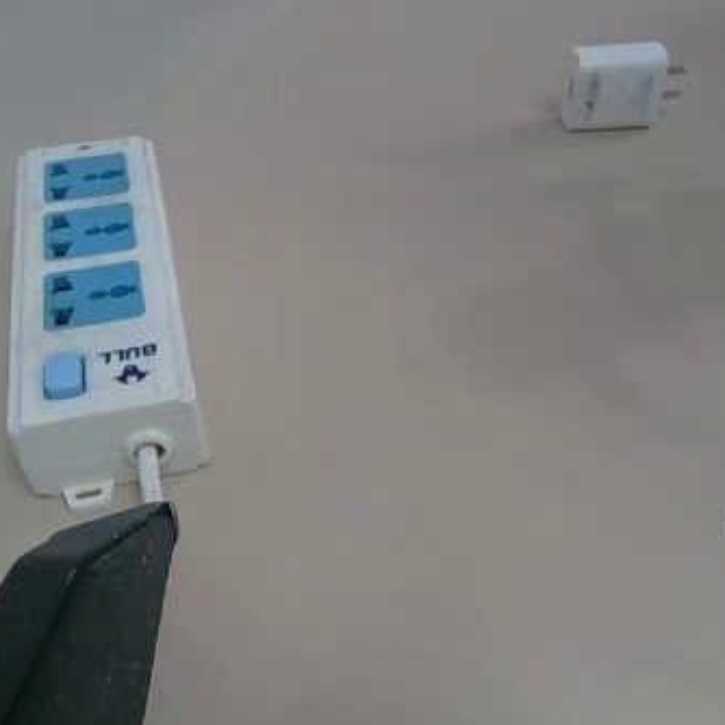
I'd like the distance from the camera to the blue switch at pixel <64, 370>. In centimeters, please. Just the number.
25.0
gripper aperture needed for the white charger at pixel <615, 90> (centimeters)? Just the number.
5.0
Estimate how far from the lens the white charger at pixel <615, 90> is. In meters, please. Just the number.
0.421
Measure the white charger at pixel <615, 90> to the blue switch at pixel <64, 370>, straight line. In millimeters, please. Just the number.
314
